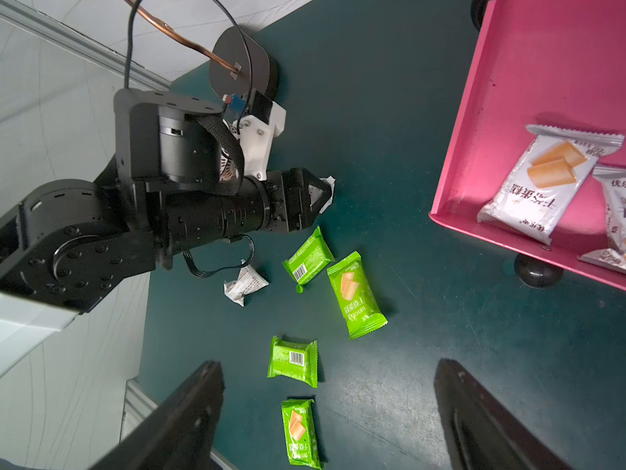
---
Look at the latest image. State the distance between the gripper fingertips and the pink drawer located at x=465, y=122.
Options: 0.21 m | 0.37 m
0.21 m
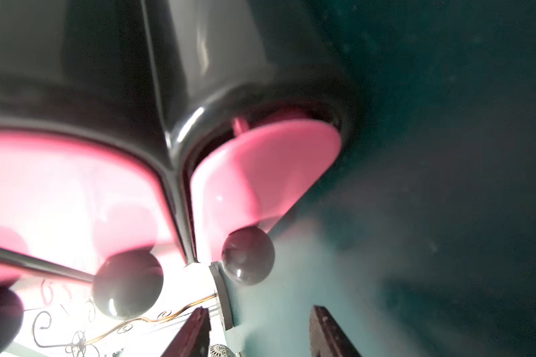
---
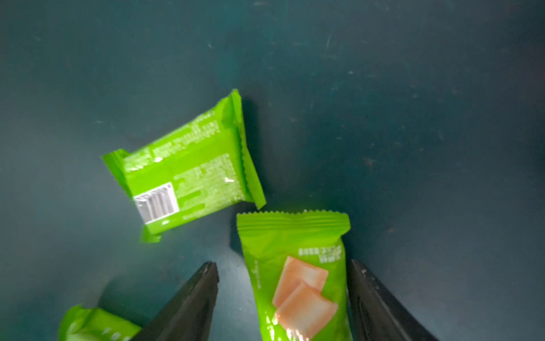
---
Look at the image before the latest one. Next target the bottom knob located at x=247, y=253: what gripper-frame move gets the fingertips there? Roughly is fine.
Left 0.00 m, up 0.01 m, forward 0.03 m.
